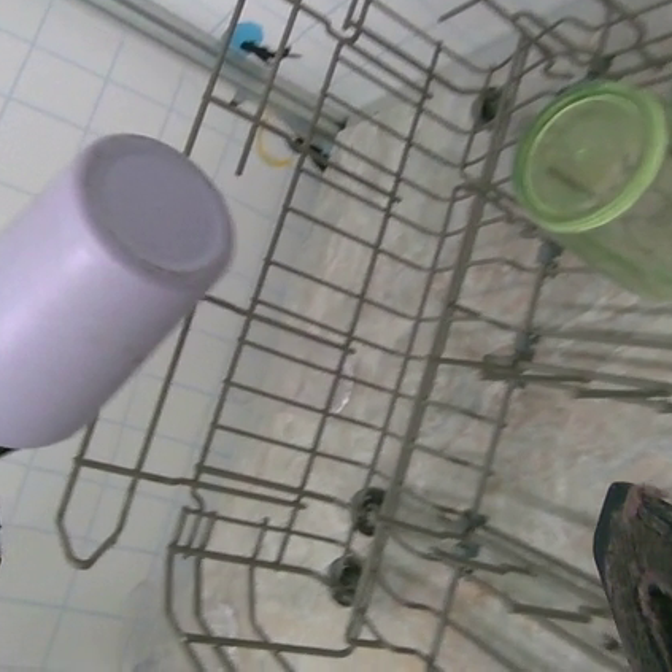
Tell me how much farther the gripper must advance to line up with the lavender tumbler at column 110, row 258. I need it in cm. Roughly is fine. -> 10 cm
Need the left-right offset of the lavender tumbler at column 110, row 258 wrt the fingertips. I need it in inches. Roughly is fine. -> 2 in left
